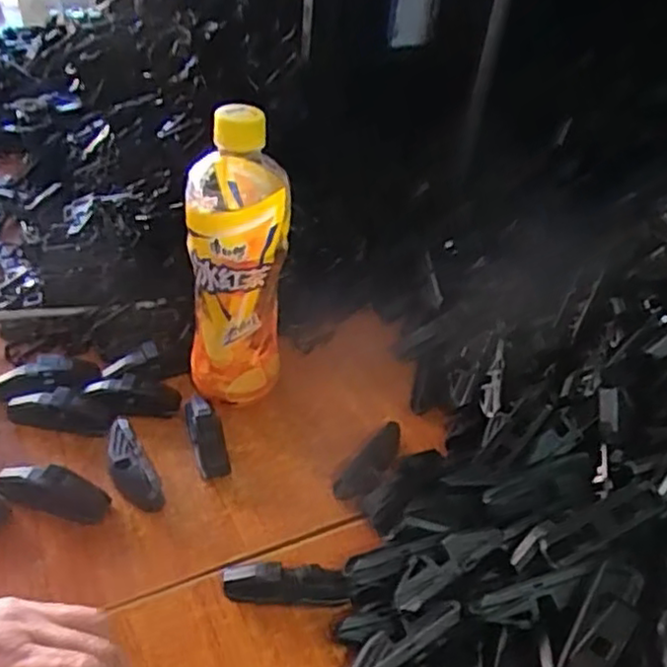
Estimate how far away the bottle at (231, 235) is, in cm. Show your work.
Edge pixels: (236, 103), (236, 403)
Physical span ≈ 20.5 cm
Apparent span = 403 − 103 = 300 px
Focal length ≈ 690 px
Depth = focal length × physical span / apparent span = 690 × 20.5 / 300 = 47.1 cm
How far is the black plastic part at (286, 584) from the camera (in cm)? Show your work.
Edge pixels: (222, 580), (349, 587)
Physical span ≈ 7.4 cm
Apparent span = √((349 − 222)² + (587 − 580)²) = 127 px
Depth = focal length × physical span / apparent span = 690 × 7.4 / 127 = 40.2 cm
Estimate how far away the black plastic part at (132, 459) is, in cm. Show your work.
Edge pixels: (112, 422), (161, 510)
Physical span ≈ 6.6 cm
Apparent span = √((161 − 112)² + (510 − 422)²) = 101 px
Depth = focal length × physical span / apparent span = 690 × 6.6 / 101 = 45.1 cm
